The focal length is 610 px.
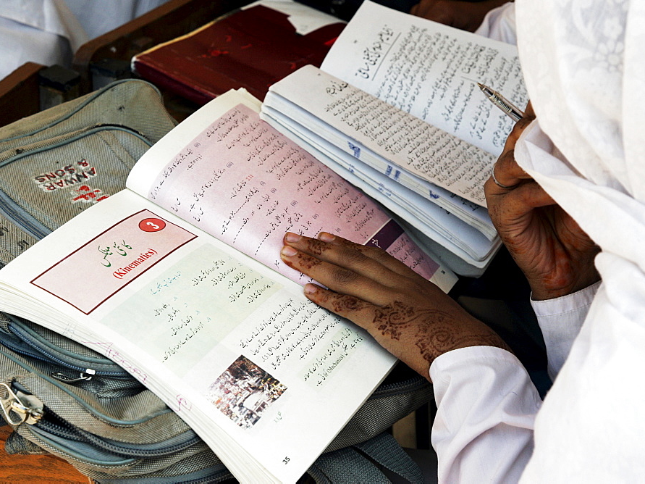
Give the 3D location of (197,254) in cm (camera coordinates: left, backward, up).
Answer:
(14, -69, -1)

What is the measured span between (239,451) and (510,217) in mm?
382

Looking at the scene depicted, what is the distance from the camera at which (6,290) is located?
0.62 meters

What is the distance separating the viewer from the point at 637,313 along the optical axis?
417 mm

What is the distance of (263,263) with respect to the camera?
71cm

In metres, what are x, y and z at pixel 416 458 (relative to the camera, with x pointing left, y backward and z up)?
(-0.13, -0.84, -0.30)

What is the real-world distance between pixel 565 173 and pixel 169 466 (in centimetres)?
45

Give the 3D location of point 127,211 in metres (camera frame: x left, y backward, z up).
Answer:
(0.23, -0.73, 0.04)

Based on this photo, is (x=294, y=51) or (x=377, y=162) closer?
(x=377, y=162)

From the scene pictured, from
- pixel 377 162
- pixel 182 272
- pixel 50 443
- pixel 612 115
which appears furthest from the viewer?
pixel 377 162

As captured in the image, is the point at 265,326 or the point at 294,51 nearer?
the point at 265,326

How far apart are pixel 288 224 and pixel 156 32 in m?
0.66

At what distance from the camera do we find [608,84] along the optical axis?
41 centimetres

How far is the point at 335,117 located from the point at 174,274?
319 mm

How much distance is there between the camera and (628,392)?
1.34 ft

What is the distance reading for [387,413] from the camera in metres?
0.65

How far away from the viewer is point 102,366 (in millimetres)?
599

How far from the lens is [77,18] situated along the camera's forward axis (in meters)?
1.48

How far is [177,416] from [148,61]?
0.72 m

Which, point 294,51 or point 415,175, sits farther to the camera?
point 294,51

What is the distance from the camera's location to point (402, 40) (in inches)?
40.5

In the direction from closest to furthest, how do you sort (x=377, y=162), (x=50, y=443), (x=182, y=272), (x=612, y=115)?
(x=612, y=115) < (x=50, y=443) < (x=182, y=272) < (x=377, y=162)

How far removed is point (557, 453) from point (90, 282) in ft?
1.52
